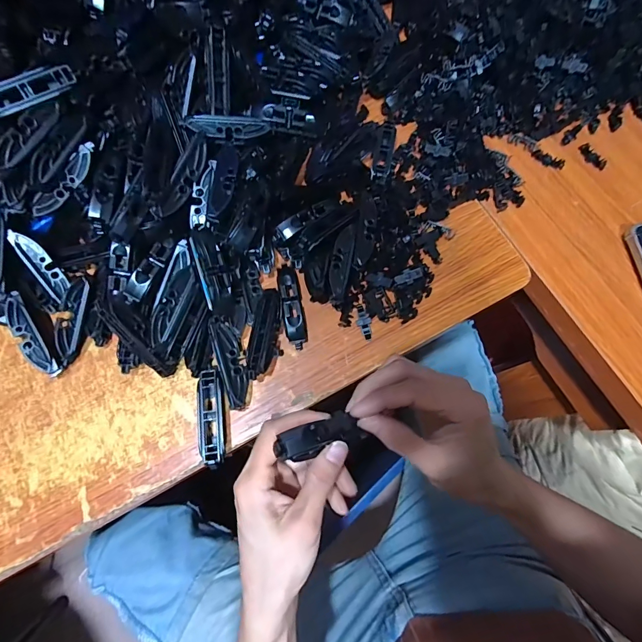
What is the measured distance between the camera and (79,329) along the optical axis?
1.058 ft

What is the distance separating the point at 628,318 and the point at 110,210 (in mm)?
489

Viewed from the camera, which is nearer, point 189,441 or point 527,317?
point 189,441

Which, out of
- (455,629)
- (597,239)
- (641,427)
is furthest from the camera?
(597,239)

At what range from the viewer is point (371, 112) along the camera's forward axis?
1.392 feet

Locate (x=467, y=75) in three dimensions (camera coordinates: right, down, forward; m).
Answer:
(0.158, -0.264, 0.396)

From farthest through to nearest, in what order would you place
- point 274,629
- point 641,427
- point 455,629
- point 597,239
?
point 597,239, point 641,427, point 455,629, point 274,629

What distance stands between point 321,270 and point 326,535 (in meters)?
0.411

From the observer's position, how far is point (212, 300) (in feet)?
1.030

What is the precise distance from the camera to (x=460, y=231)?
0.379 meters

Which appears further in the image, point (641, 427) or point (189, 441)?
point (641, 427)

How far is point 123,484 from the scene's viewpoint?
30.0 centimetres

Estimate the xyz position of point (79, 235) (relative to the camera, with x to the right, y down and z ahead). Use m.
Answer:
(-0.223, -0.080, 0.341)

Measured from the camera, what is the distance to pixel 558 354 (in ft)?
1.410

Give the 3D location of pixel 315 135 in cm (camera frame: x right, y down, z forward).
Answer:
(-0.6, -18.7, 37.1)

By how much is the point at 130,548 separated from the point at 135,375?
273 mm

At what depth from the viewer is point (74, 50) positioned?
1.003ft

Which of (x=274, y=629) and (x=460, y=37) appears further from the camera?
(x=460, y=37)

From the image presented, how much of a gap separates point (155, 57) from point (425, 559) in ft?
1.780

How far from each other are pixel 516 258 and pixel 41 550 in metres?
0.489

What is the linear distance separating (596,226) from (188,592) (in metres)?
0.605

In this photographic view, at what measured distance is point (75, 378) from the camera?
326mm

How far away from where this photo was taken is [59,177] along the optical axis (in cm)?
31.4
